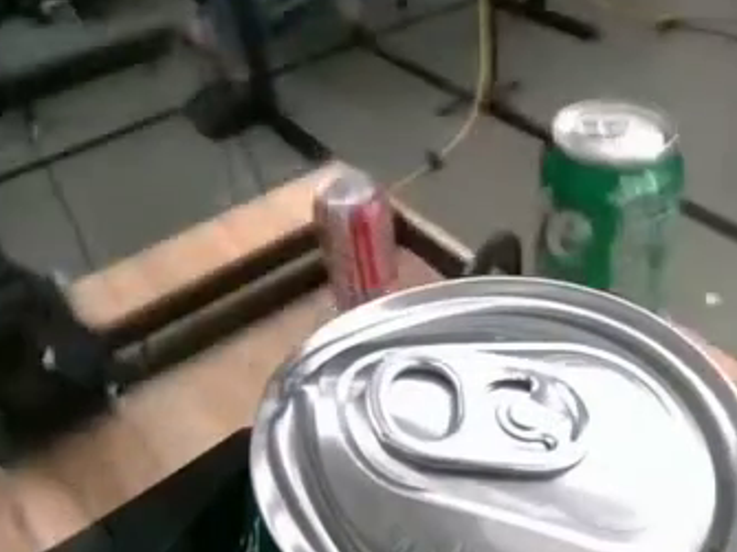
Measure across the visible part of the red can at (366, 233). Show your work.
Physical size ≈ 6.2 cm
Opposite edges: (323, 243), (391, 228)
Size in the image = sqrt((391 - 323)^2 + (243 - 228)^2) = 70 px
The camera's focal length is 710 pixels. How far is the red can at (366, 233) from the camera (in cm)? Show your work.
Depth = focal length * physical size / size in the image = 710 * 6.2 / 70 = 62.9 cm
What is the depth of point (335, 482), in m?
0.074
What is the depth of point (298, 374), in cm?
8.3
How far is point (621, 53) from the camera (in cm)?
295.4
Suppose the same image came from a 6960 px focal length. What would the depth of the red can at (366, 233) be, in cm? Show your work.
Depth = focal length * physical size / size in the image = 6960 * 6.2 / 70 = 616.5 cm
